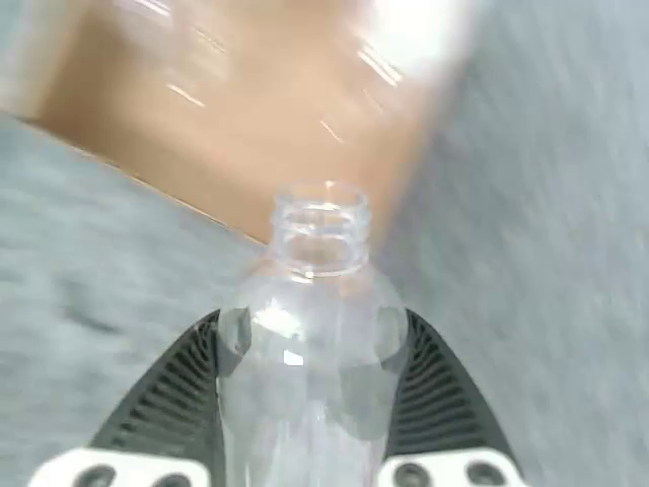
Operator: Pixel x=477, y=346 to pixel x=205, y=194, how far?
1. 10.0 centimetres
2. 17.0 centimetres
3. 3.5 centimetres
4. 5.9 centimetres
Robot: 2
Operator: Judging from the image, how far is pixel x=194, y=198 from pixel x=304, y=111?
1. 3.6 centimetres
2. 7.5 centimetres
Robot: 2
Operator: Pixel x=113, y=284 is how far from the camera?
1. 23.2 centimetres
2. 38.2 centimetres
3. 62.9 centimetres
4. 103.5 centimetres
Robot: 1
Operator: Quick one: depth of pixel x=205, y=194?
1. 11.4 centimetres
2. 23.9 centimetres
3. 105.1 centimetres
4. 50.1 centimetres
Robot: 2
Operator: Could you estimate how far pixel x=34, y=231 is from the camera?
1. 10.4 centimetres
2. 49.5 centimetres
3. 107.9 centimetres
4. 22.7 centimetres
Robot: 4
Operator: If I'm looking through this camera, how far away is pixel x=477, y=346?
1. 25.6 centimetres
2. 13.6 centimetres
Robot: 1
